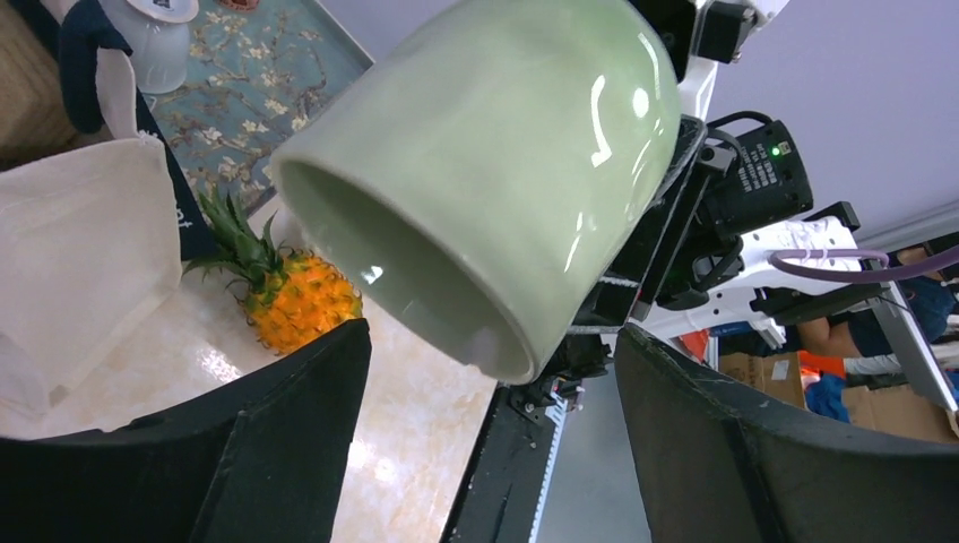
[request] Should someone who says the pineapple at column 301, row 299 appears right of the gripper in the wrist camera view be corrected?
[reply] yes
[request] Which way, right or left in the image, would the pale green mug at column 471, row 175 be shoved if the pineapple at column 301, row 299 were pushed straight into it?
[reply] right
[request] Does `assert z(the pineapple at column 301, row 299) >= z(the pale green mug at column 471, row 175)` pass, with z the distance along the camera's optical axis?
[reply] yes
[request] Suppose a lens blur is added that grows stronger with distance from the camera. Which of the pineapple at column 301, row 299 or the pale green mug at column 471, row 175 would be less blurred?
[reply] the pale green mug
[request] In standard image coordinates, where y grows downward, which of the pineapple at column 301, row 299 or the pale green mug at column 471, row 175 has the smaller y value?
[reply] the pale green mug
